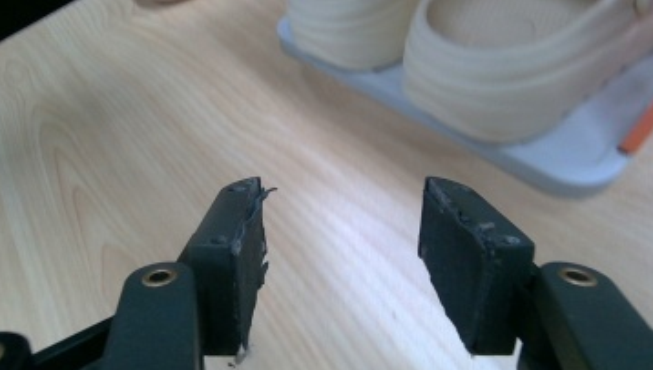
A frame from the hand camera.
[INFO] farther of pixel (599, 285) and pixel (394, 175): pixel (394, 175)
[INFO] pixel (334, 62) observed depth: 250 mm
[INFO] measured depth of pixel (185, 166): 251 mm
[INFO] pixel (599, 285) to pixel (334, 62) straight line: 209 mm
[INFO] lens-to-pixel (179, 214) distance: 231 mm
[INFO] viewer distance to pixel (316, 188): 225 mm
